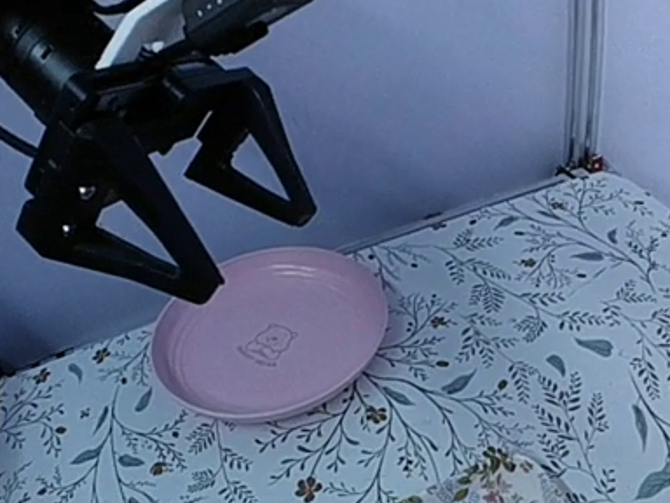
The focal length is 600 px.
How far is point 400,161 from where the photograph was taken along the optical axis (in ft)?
2.088

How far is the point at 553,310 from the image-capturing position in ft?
1.554

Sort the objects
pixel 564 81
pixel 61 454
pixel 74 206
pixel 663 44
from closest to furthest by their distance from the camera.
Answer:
1. pixel 74 206
2. pixel 61 454
3. pixel 663 44
4. pixel 564 81

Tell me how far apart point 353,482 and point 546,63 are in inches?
20.04

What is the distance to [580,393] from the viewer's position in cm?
40.1

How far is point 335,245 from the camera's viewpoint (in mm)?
661

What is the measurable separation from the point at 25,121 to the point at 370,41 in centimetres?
32.8

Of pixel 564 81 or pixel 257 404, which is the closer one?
pixel 257 404

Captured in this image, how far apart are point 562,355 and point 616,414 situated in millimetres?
69

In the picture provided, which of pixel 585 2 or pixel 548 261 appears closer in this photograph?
pixel 548 261

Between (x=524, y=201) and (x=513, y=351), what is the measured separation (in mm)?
222

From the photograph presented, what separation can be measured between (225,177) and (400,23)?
322 mm

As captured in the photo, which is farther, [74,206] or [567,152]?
[567,152]

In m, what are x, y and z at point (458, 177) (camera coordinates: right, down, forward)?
(0.140, -0.086, 0.672)

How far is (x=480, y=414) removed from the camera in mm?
401

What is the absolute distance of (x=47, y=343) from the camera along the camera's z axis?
0.589 meters

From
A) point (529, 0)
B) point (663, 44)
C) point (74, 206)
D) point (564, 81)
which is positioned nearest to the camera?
point (74, 206)

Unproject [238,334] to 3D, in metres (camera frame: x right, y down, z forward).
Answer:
(-0.083, 0.070, 0.501)

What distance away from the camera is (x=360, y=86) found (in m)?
0.576

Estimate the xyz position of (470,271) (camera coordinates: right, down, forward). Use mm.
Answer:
(123, 17, 532)

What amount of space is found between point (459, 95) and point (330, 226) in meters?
0.200

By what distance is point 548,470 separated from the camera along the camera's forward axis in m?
0.354

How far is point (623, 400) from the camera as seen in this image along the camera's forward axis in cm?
38.7
